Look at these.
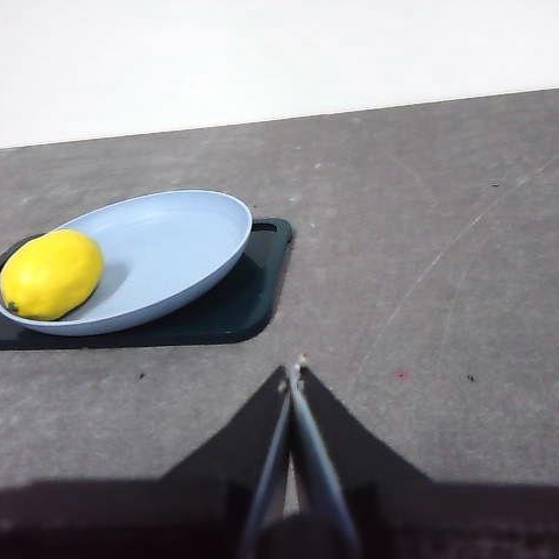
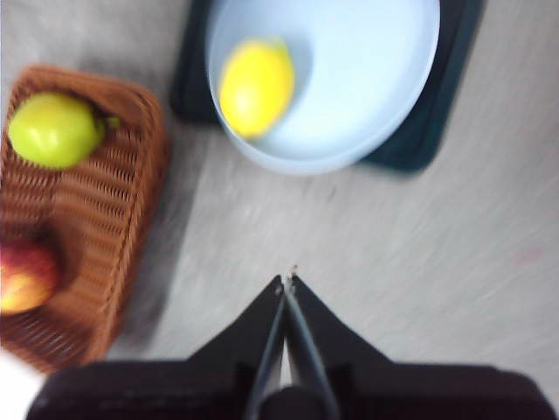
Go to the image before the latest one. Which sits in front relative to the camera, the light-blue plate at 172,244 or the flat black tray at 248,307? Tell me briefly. The flat black tray is in front.
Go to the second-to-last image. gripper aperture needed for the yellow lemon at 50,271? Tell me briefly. My estimate is 7.5 centimetres.
